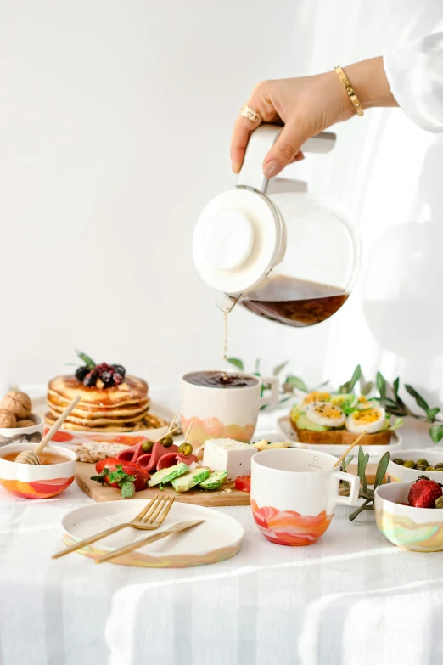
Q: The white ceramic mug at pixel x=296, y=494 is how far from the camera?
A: approx. 1.10 m
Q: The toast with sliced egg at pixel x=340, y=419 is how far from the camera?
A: approx. 1.53 m
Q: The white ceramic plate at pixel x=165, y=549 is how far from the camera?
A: approx. 1.08 m
